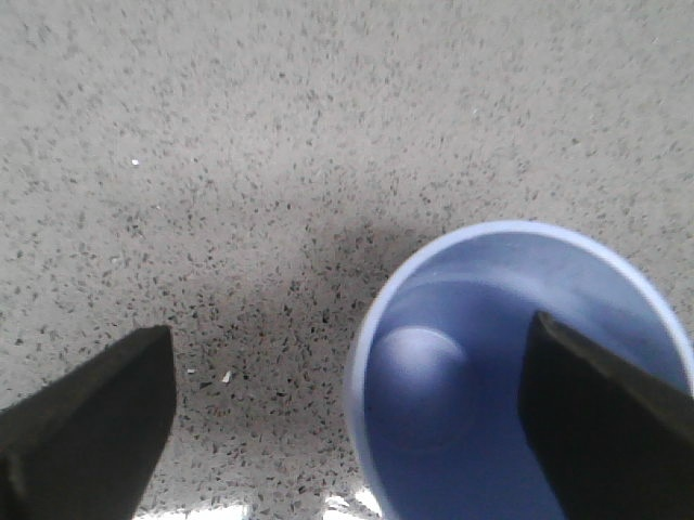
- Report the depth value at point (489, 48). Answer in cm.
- Approx. 26.7 cm.
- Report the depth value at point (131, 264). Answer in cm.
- Approx. 21.7 cm.
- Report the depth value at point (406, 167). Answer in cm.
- Approx. 24.3 cm.
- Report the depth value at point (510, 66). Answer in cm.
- Approx. 26.5 cm.
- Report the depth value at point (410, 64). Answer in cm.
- Approx. 25.9 cm.
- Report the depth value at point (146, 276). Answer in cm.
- Approx. 21.7 cm.
